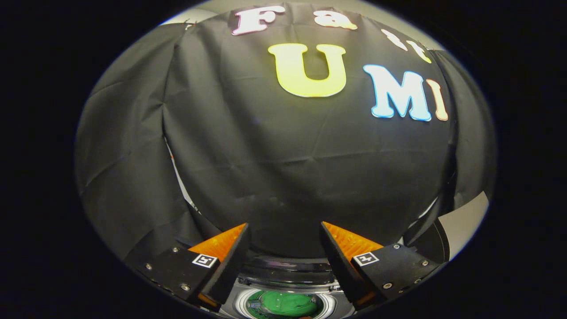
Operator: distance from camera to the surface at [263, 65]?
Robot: The depth is 0.43 m.
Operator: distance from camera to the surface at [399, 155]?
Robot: The depth is 0.54 m.
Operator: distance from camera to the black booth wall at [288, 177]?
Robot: The depth is 0.57 m.
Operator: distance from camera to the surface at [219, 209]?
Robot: The depth is 0.56 m.
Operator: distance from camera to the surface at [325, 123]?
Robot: The depth is 0.52 m.
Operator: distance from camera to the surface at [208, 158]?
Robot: The depth is 0.49 m.
